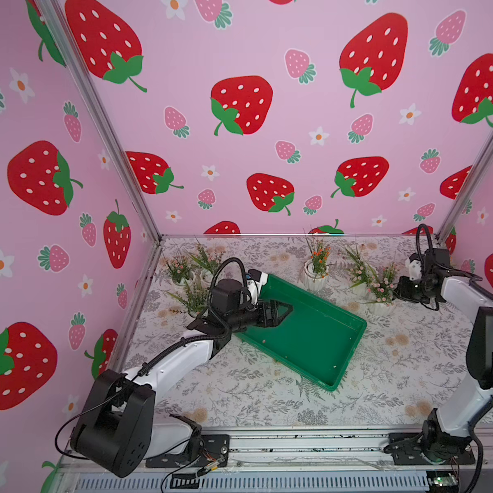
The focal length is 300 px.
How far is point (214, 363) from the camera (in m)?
0.902
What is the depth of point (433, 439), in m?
0.675
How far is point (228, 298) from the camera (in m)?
0.658
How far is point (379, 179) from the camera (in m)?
1.073
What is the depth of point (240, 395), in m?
0.844
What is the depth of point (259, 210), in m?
1.178
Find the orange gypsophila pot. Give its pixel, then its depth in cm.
(316, 270), 104.3 cm
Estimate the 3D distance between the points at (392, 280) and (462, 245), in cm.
42.6
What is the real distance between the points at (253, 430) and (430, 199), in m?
0.997
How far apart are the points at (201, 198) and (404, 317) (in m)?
0.842
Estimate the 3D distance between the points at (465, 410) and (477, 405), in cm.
2.9
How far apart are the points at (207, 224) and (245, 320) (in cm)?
62.3
